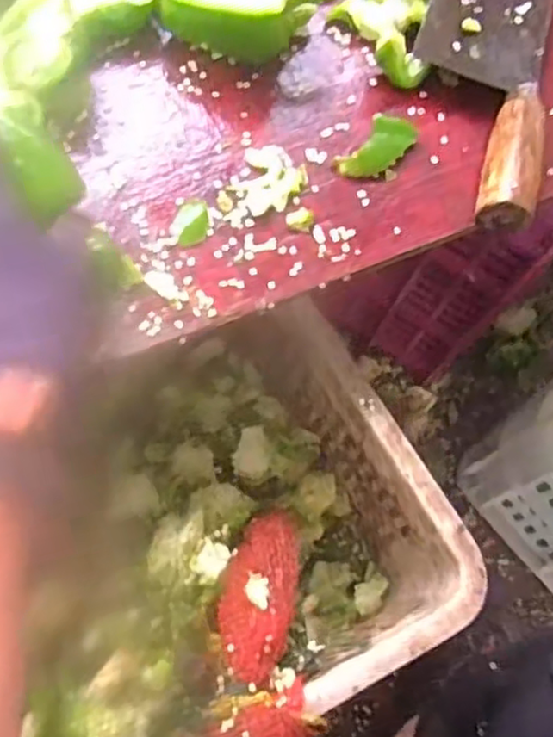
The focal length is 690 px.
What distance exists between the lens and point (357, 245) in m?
0.428

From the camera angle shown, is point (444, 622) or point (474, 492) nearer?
point (444, 622)

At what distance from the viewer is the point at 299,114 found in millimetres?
461

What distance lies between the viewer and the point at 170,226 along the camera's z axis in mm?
419

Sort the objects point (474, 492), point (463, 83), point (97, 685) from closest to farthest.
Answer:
point (97, 685)
point (463, 83)
point (474, 492)

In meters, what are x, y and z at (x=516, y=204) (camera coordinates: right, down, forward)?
(0.129, -0.089, 0.415)

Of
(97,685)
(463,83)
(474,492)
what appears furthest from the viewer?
(474,492)

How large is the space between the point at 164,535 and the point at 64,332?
15.5 centimetres

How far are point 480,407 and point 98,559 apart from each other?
0.478 meters

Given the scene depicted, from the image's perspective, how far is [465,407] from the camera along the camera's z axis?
78.3 centimetres

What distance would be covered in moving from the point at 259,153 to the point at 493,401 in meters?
0.454

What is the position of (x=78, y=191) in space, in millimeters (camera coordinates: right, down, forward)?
(-119, -102, 401)

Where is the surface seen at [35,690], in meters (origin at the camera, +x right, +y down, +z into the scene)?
(-0.169, 0.226, 0.443)

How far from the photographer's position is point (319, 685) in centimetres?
40.4

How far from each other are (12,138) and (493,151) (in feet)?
0.916

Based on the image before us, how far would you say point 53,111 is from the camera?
1.420ft

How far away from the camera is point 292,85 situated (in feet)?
1.532

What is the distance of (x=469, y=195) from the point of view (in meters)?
0.450

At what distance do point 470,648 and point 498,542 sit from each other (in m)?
0.117

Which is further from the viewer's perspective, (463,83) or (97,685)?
(463,83)

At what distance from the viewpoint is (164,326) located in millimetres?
397

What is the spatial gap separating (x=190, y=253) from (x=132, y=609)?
242mm
